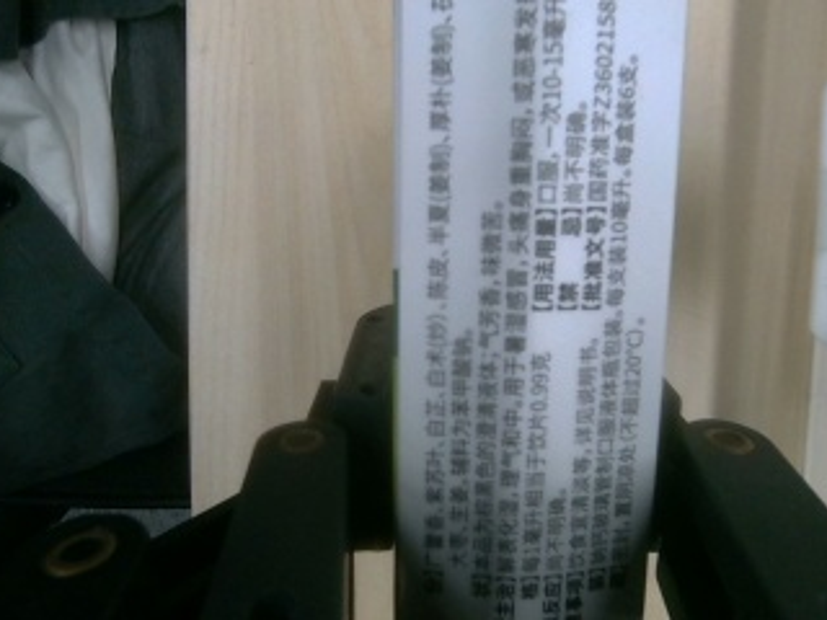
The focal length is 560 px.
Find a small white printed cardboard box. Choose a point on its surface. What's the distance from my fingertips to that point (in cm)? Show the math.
Where the fingertips would meet: pixel (472, 342), depth ≈ 11.2 cm
Small white printed cardboard box: pixel (541, 259), depth ≈ 6.1 cm
Ahead = object depth − fingertip depth = 6.1 − 11.2 = -5.1 cm
Right of the fingertips ≈ 0.3 cm
Down from the fingertips ≈ -1.2 cm
Straight-line distance = √(ahead² + right² + down²) = √((-5.1)² + 0.3² + (-1.2)²) = 5.2 cm
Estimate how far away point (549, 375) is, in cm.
6.4
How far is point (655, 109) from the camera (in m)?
0.06
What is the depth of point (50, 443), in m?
0.29
